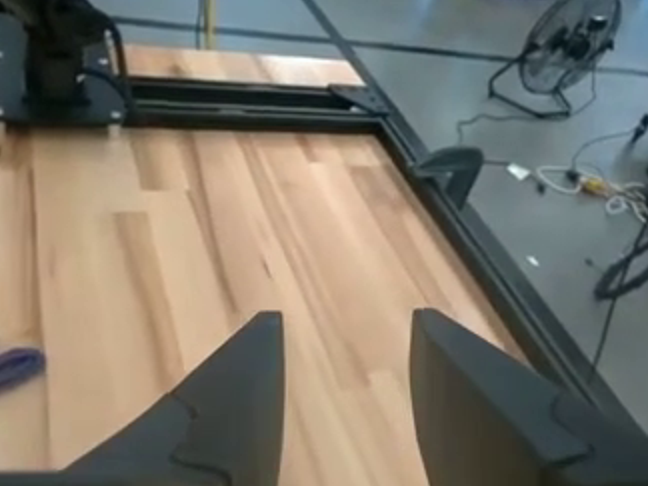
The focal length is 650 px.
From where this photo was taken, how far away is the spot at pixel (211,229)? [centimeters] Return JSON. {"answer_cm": 57.9}
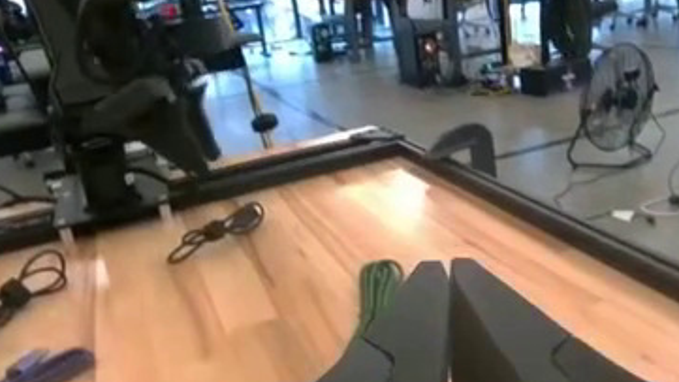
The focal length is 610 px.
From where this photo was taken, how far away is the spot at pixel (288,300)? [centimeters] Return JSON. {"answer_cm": 50.5}
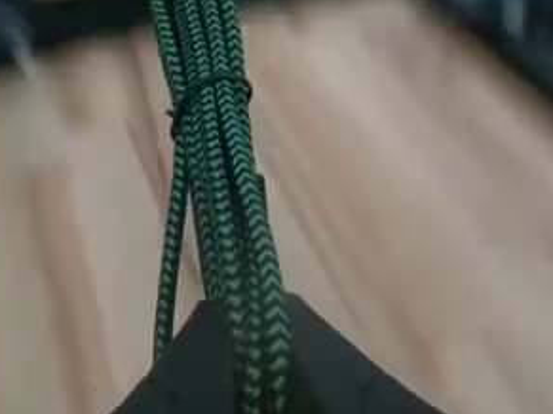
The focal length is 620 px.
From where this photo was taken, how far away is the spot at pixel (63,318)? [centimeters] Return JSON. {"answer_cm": 29.0}
